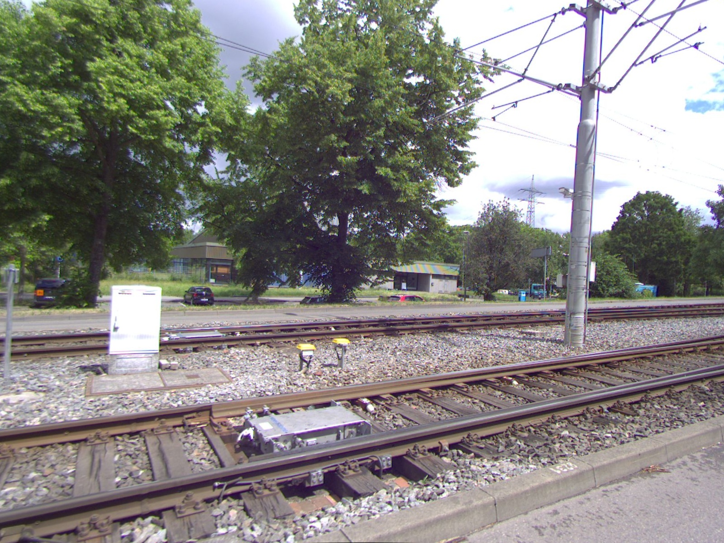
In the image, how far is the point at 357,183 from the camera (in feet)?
55.1

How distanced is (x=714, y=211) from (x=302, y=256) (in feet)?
142

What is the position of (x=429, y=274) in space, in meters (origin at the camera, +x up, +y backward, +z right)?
(-0.50, -67.81, 10.30)

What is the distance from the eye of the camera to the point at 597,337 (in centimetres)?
1003

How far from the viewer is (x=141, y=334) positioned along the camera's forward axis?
599 cm

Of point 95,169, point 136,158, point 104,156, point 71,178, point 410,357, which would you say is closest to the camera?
point 410,357

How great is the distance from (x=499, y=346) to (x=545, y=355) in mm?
861

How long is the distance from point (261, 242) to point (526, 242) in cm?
2071

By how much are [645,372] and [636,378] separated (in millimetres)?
1339

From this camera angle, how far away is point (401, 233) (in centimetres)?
2354

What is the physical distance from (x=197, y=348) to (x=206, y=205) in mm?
15045

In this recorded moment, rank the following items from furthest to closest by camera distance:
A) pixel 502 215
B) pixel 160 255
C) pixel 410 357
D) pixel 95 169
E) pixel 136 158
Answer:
1. pixel 502 215
2. pixel 160 255
3. pixel 136 158
4. pixel 95 169
5. pixel 410 357

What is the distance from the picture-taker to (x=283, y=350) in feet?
25.7

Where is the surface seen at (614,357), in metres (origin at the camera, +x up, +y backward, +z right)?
(-1.50, -7.99, 4.56)

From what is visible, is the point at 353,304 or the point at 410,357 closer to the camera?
the point at 410,357

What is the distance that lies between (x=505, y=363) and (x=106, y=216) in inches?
555

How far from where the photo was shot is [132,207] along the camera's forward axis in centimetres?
1570

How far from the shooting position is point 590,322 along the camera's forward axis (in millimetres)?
13039

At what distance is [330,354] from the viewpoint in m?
7.69

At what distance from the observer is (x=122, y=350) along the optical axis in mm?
5880

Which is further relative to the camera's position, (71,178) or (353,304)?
(353,304)

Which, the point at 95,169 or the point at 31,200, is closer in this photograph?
the point at 31,200

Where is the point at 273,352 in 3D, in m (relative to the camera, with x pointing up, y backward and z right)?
(-1.32, -7.52, -1.50)
